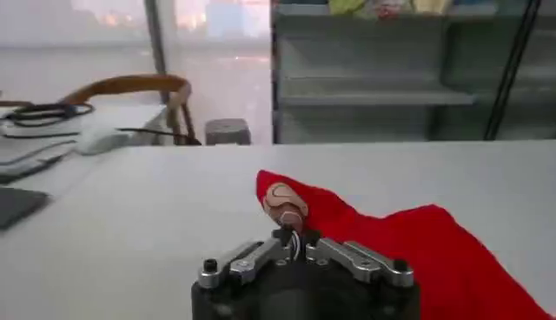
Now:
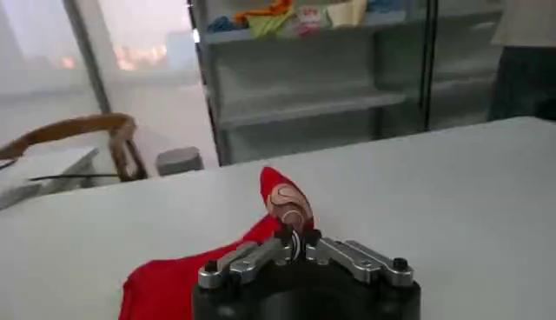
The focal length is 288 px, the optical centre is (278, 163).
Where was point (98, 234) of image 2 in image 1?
[200, 194]
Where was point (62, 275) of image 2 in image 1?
[177, 229]
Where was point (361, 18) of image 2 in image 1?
[447, 6]
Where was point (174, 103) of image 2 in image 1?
[228, 73]
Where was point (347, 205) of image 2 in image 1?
[461, 206]
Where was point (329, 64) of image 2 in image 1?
[396, 53]
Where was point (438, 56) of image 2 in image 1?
[526, 58]
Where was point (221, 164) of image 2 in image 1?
[273, 141]
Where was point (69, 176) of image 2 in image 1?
[147, 131]
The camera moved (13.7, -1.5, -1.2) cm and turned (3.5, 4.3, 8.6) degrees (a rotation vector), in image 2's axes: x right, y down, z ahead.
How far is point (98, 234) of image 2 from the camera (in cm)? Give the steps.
Same point in image 1: (200, 194)
Lens distortion: small
Without the rotation = (200, 194) rotated by (-3.5, -4.3, -8.6) degrees = (183, 226)
Shift in x = 183 - 98 = 85 px
Pixels from centre = 183 - 278 = -95 px
Depth = (focal length * move right - pixels from centre * move ahead) / shift = (288 * 13.7 - (-95) * (-1.2)) / 85 = (3945.6 - 114) / 85 = 3831.6 / 85 = 45.1 cm
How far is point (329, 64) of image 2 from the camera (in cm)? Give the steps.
Same point in image 1: (396, 53)
Lens distortion: small
Without the rotation = (396, 53) rotated by (-3.5, -4.3, -8.6) degrees = (354, 61)
Shift in x = 354 - 329 = 25 px
Pixels from centre = 354 - 278 = 76 px
Depth = (focal length * move right - pixels from centre * move ahead) / shift = (288 * 13.7 - 76 * (-1.2)) / 25 = (3945.6 - (-91.2)) / 25 = 4036.8 / 25 = 161.5 cm
